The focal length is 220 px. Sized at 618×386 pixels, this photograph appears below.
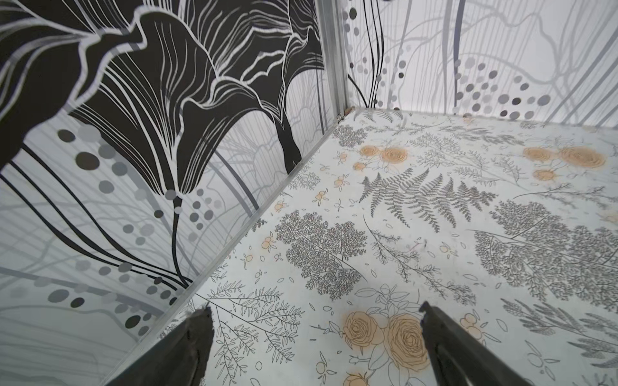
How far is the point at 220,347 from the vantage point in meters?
0.203

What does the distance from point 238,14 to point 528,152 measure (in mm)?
417

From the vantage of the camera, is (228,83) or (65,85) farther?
(228,83)

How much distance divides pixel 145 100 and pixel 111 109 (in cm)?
2.9

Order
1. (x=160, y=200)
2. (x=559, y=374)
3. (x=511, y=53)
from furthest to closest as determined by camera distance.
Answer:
1. (x=511, y=53)
2. (x=160, y=200)
3. (x=559, y=374)

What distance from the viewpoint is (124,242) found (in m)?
0.241

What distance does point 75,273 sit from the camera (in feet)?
0.705

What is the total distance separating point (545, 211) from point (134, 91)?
0.435 m

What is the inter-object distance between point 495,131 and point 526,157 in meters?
0.068

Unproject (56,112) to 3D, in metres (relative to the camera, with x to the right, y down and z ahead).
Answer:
(-0.209, -0.063, 0.178)

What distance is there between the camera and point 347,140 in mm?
395

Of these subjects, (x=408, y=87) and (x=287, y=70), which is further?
(x=408, y=87)

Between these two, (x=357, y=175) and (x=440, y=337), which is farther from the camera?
(x=357, y=175)

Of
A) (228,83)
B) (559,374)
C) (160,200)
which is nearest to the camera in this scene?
(559,374)

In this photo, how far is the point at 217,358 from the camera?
19.7 centimetres

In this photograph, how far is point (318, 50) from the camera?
41.2cm

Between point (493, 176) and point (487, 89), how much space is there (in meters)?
0.172

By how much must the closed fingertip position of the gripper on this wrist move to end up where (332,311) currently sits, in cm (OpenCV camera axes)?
(2.0, 5.4, 10.9)

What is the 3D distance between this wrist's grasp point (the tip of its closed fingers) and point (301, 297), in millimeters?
133

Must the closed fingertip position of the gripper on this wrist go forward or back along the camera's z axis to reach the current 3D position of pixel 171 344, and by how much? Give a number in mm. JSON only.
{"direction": "back", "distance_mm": 21}

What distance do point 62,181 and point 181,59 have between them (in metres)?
0.157

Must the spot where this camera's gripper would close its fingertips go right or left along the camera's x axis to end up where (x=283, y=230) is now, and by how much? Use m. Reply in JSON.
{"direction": "left", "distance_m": 0.036}

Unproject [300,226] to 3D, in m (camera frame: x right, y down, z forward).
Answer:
(-0.013, 0.041, 0.279)

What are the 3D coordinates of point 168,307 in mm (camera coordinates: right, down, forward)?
(-194, 144, 294)

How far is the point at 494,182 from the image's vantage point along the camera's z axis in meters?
0.265

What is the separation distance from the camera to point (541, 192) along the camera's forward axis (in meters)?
0.244

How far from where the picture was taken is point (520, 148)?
0.979 feet
